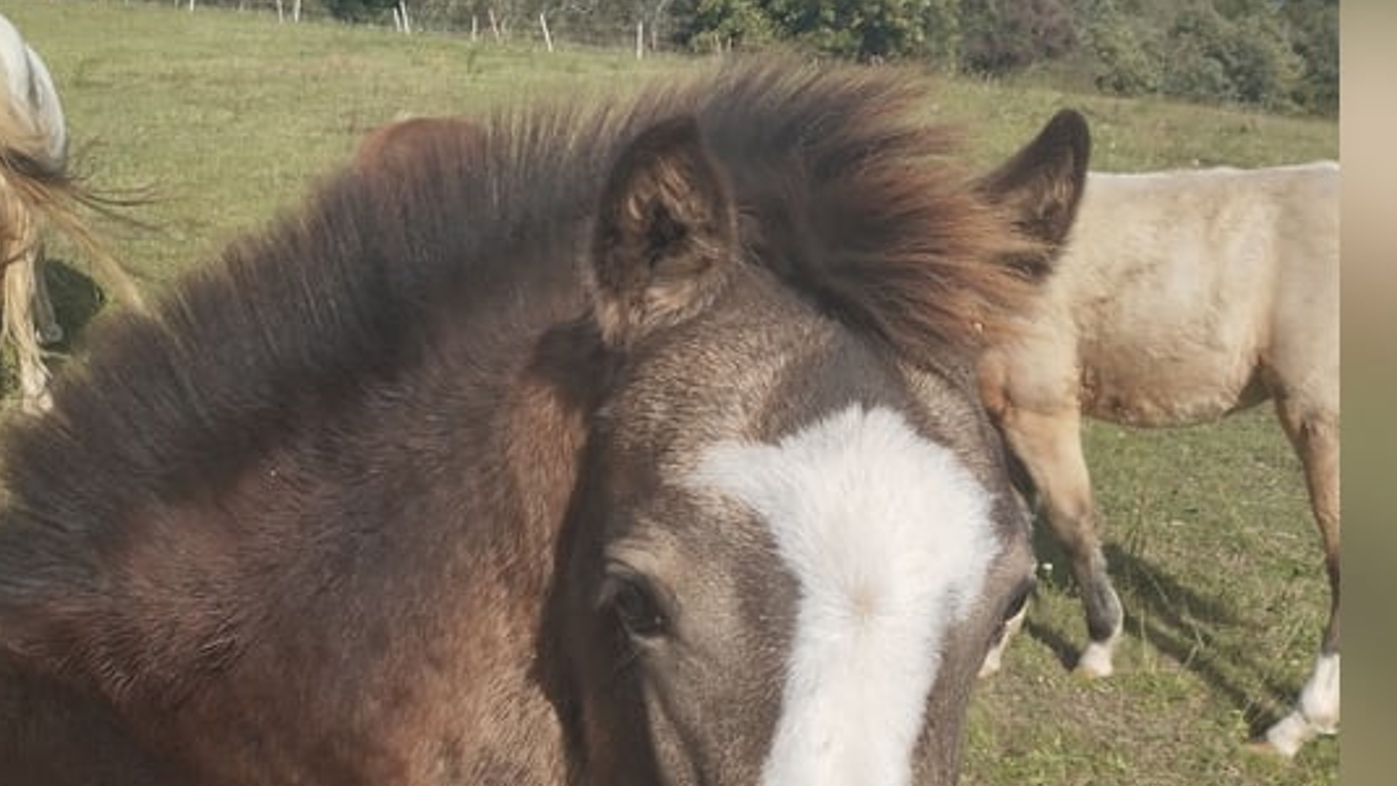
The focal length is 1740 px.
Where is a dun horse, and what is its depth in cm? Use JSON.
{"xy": [1184, 356], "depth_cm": 426.7}
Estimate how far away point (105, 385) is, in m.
1.943
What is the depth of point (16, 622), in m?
1.831
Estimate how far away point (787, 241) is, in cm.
182.3
